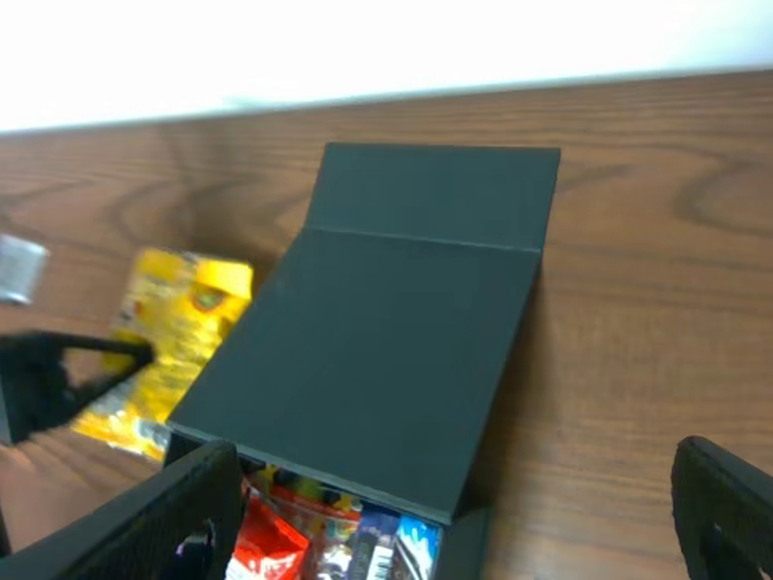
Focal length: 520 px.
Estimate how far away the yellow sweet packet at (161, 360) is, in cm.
39.2
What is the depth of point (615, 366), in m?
0.323
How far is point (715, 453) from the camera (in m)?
0.082
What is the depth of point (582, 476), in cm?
31.5
